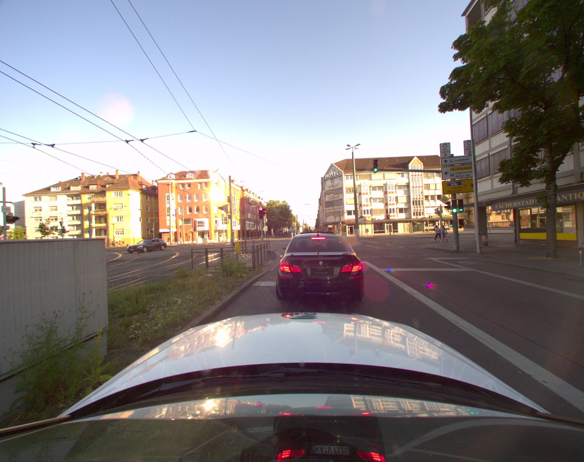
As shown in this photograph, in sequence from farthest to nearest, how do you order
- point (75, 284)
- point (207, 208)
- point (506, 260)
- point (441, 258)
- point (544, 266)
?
point (207, 208) → point (441, 258) → point (506, 260) → point (544, 266) → point (75, 284)

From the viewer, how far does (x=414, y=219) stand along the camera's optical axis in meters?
55.7

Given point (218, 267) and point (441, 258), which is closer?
point (218, 267)

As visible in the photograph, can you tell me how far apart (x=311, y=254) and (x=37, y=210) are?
298 ft

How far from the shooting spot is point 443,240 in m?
19.9

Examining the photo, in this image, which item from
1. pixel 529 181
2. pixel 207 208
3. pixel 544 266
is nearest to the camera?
pixel 544 266

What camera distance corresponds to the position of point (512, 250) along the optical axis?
38.3 feet

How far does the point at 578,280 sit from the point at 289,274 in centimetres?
803

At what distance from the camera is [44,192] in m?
61.0

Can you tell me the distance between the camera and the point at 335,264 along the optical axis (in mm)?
4030

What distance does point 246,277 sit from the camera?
22.8ft

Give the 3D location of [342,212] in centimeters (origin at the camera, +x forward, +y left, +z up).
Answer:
(5709, -1214, 446)

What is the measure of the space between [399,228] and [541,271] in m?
53.2

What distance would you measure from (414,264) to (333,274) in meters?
6.75

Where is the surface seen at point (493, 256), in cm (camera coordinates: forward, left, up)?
(1022, -925, -122)

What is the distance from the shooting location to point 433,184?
2226 inches

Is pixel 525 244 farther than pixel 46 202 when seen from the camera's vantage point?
No

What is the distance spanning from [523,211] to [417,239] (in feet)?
33.3

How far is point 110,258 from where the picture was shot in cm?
264

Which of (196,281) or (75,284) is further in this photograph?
(196,281)

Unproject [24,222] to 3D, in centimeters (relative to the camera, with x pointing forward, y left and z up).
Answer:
(6544, 8128, 212)

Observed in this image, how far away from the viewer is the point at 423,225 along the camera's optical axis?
189ft

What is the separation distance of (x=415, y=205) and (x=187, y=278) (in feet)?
198
